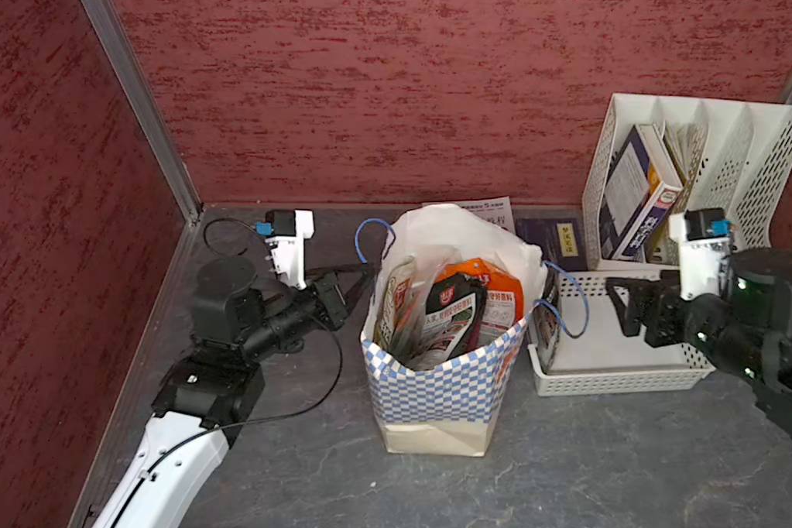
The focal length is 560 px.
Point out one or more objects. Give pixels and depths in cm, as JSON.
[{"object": "blue white box", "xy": [643, 183], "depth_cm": 98.6}]
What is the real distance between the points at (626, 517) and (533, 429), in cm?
18.4
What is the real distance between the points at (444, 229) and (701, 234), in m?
0.41
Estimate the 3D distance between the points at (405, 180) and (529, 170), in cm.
26.7
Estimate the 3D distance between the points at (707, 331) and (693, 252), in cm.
8.3
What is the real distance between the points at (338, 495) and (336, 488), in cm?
1.2
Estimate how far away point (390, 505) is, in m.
0.84
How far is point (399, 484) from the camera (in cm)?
86.0
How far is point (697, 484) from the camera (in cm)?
86.3
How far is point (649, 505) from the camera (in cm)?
84.7
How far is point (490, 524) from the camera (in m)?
0.82
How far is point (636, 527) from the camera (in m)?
0.82
